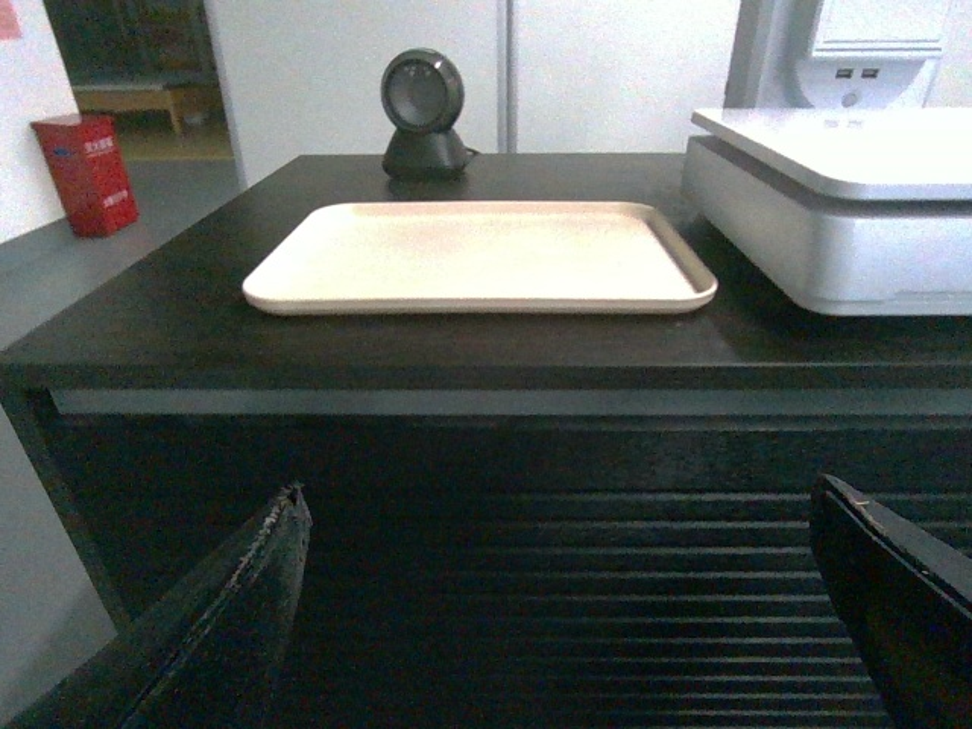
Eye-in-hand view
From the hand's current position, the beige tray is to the left.
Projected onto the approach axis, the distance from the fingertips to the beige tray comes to 15.1 inches.
